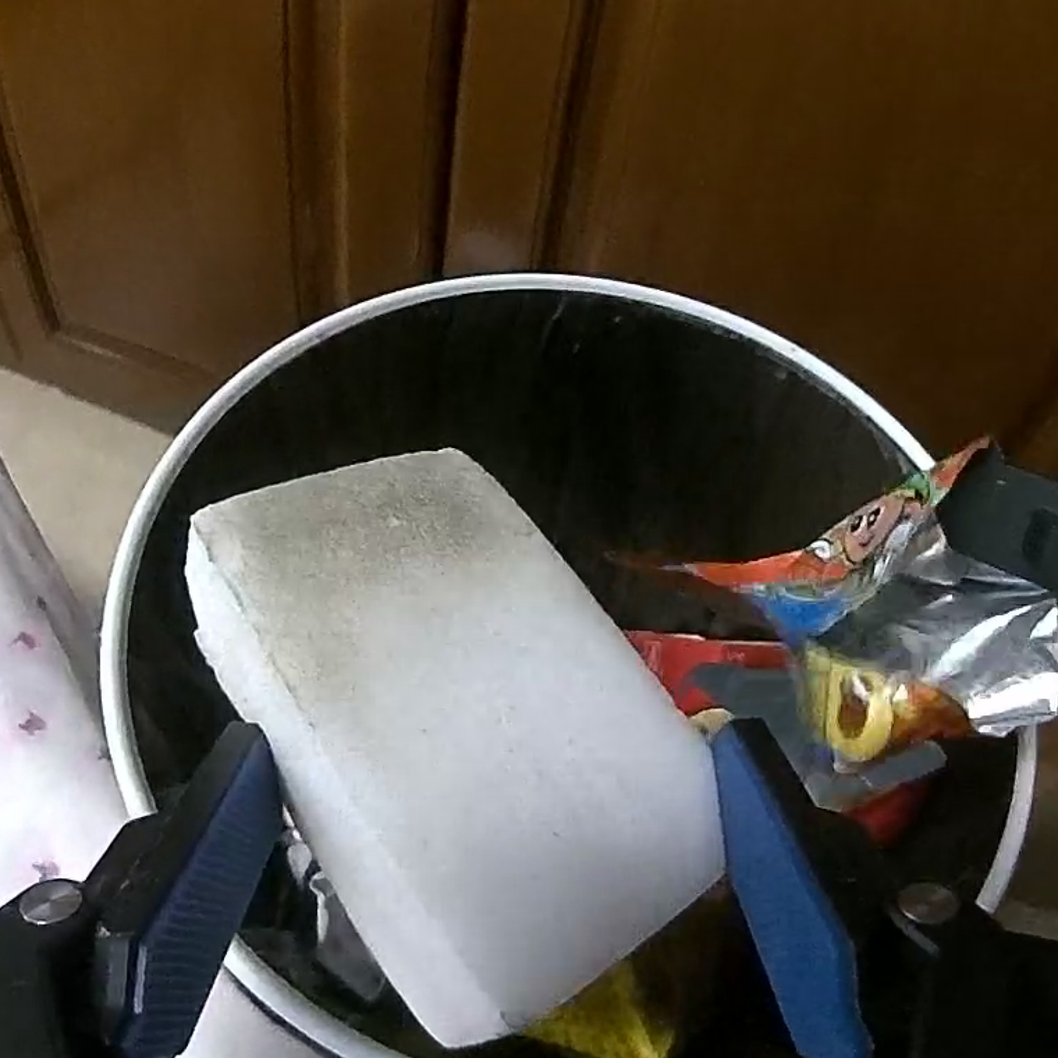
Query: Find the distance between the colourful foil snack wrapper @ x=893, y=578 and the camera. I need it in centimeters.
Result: 13.8 cm.
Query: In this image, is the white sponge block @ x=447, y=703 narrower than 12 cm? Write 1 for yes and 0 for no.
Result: 1
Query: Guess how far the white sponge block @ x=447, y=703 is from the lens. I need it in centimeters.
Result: 10.6 cm.
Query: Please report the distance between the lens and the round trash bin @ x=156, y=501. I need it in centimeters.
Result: 17.0 cm.
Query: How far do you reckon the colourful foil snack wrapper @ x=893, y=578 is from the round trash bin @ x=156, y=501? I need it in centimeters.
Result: 14.4 cm.
